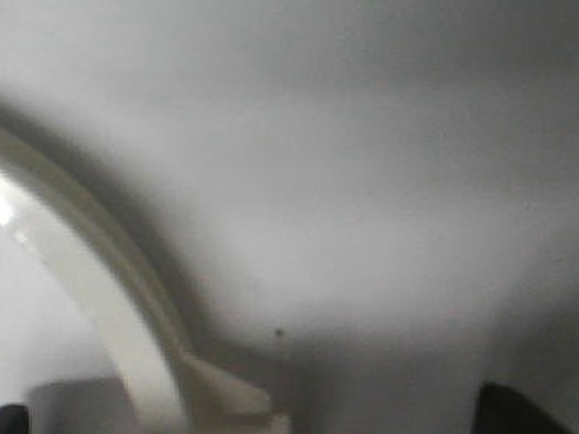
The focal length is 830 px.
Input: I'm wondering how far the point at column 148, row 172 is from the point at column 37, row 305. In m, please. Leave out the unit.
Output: 0.026
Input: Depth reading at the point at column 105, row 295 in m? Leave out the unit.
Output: 0.103
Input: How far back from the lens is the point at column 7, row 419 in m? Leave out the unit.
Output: 0.104
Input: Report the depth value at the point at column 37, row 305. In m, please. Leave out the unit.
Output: 0.122
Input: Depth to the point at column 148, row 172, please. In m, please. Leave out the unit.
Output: 0.120
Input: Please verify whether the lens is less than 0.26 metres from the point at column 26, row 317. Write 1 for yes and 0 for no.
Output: 1
